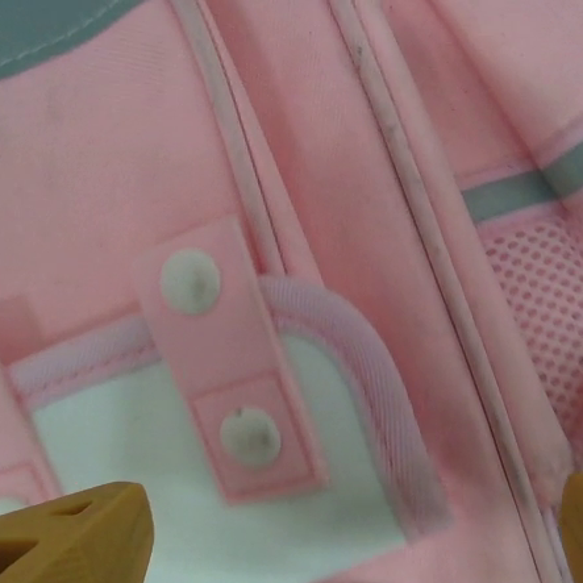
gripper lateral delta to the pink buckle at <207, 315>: 2.8 cm left
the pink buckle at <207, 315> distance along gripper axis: 2.1 cm
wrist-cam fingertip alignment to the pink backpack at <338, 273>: 0.3 cm left; 3.0 cm up
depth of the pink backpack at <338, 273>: 11.4 cm
